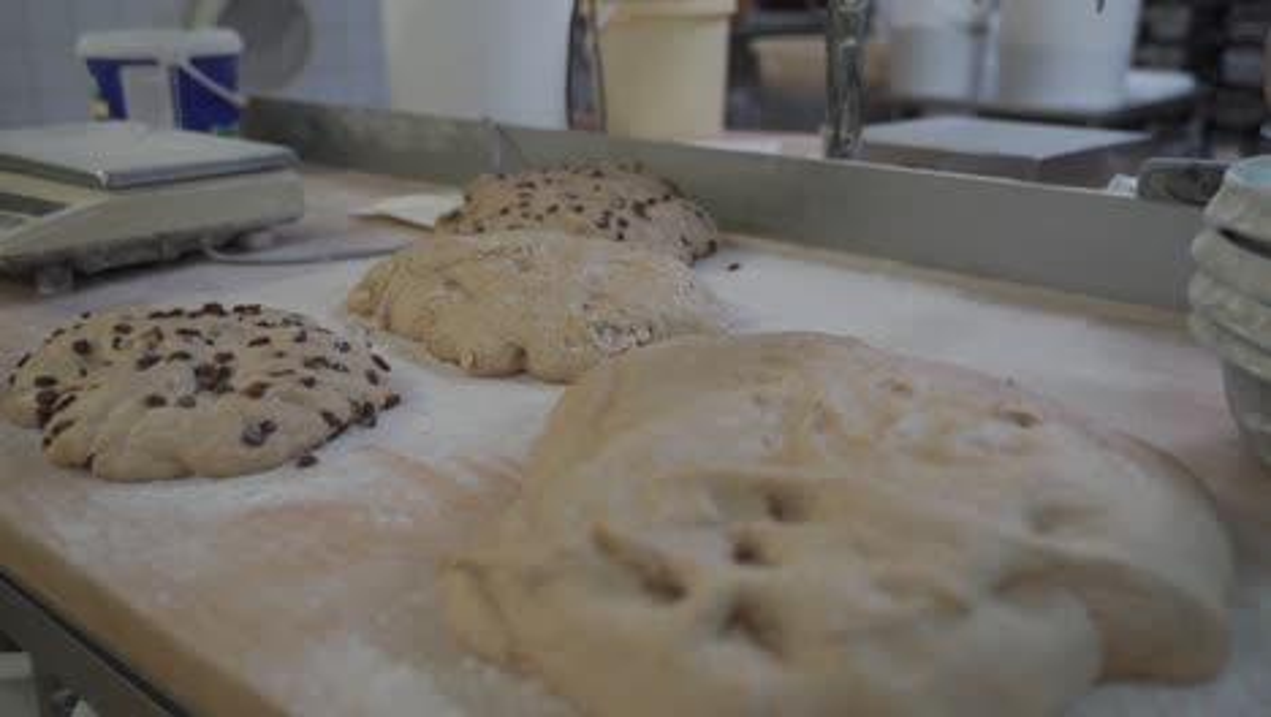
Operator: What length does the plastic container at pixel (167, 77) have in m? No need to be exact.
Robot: 0.2 meters
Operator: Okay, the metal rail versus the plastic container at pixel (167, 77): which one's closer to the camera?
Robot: the metal rail
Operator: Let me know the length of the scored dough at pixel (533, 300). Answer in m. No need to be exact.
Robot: 0.3 meters
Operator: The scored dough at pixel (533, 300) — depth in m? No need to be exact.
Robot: 1.7 meters
